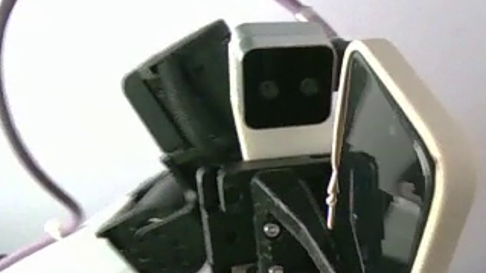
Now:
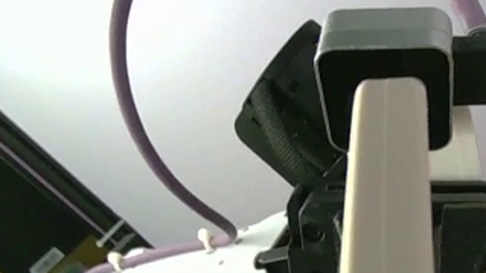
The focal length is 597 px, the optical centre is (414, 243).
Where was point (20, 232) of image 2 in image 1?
out of view
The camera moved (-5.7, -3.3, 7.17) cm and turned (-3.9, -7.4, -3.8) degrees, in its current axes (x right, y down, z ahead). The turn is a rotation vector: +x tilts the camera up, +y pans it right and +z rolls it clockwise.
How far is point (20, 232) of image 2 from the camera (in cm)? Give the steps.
Same point in image 1: out of view, so can't triangulate
Estimated depth ~ 88.2 cm
